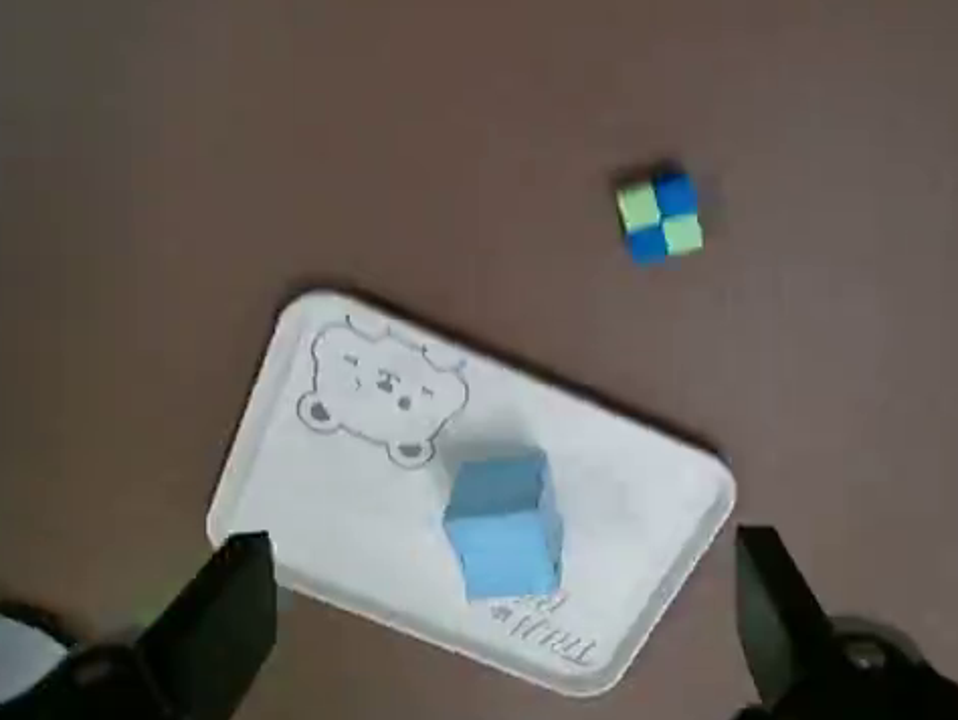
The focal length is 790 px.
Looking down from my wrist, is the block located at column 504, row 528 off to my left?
Yes.

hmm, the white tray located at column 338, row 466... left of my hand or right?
left

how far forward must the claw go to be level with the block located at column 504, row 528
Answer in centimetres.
28.7

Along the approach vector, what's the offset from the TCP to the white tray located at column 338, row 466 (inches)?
13.4

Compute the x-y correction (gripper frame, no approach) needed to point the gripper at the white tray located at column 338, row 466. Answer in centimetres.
13.3 left, then 12.1 down

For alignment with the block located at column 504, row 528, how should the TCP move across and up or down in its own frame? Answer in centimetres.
2.2 left, then 13.8 down

